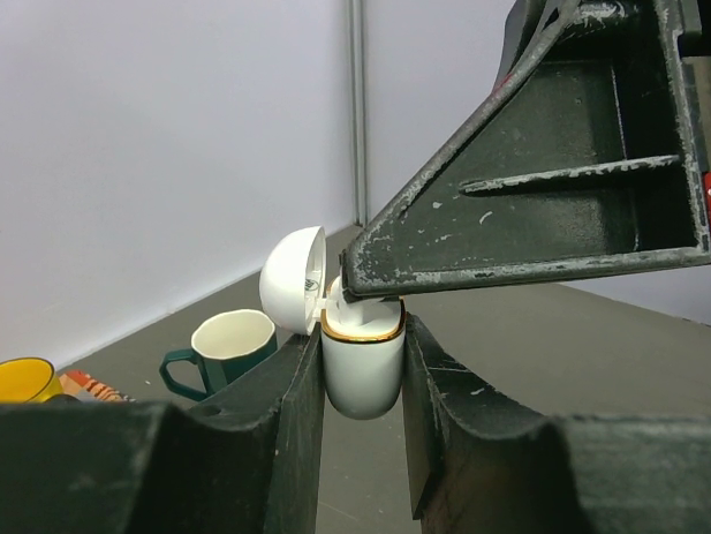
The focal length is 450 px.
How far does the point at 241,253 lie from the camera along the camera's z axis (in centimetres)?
81.6

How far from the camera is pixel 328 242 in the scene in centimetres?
92.5

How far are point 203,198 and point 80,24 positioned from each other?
27.6 cm

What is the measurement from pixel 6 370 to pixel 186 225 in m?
0.323

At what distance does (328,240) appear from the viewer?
0.937 meters

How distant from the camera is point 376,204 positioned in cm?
101.9

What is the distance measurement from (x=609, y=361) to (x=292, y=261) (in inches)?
22.74

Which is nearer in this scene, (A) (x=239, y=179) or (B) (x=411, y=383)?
(B) (x=411, y=383)

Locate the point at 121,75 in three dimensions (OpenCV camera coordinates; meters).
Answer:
(-0.307, -0.251, 0.590)

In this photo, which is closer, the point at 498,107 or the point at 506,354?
the point at 498,107

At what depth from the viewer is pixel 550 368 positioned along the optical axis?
1.831 feet

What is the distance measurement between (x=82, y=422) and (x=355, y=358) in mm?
81

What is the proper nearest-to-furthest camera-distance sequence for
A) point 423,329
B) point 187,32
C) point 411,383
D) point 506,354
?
point 411,383
point 423,329
point 506,354
point 187,32

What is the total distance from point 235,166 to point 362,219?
0.362 m

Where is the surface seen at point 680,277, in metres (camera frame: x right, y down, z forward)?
(0.500, 0.016, 0.679)

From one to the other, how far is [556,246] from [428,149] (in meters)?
0.806

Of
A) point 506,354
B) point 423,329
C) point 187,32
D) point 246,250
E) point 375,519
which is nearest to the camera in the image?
point 423,329

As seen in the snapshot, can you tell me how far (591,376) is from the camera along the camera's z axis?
542 mm

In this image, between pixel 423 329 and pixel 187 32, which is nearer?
pixel 423 329

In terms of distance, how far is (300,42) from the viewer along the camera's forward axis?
0.794 m

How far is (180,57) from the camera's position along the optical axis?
0.641 meters

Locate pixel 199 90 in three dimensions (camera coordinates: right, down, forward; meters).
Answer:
(-0.234, -0.266, 0.677)

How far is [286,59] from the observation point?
0.782 meters
